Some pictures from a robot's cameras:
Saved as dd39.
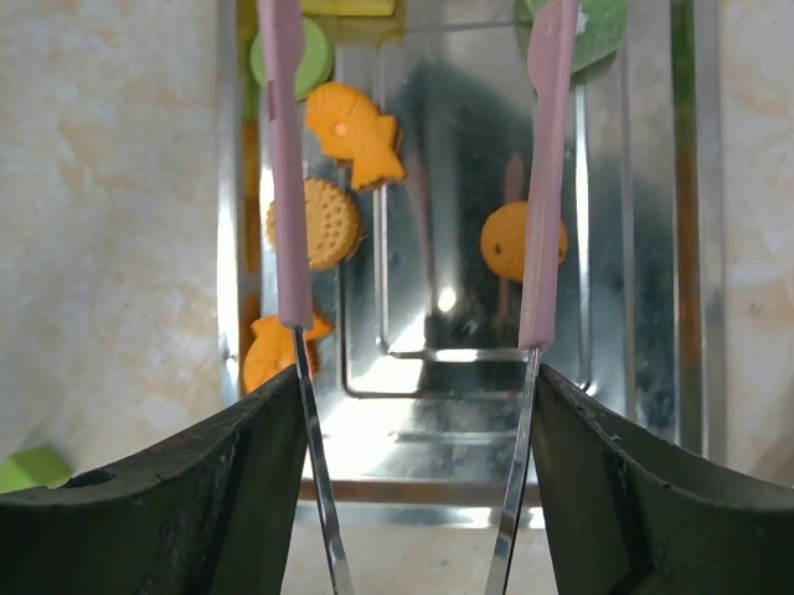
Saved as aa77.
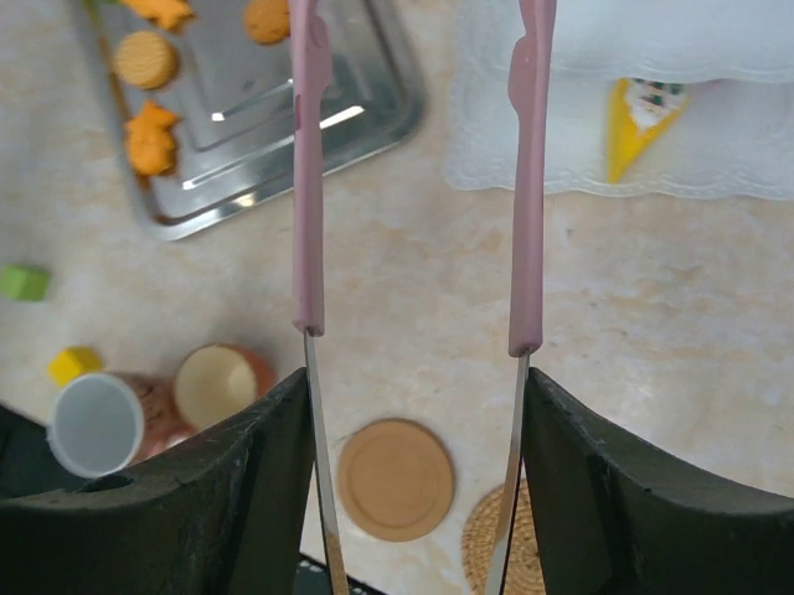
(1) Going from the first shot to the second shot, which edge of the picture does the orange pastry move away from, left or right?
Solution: right
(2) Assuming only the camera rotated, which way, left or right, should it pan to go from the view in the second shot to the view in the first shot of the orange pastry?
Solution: left
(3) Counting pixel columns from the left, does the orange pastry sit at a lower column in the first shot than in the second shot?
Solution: no
